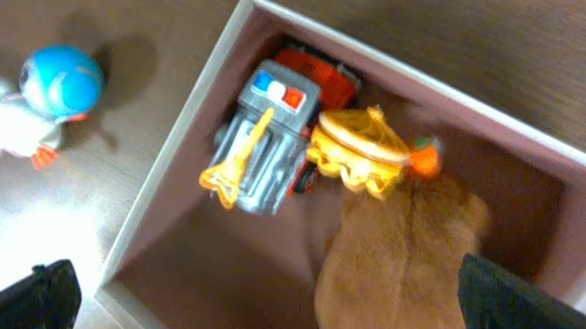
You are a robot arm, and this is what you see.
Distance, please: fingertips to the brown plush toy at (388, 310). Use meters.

0.098

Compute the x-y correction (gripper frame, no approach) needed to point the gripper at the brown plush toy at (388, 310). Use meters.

0.058 right and 0.064 down

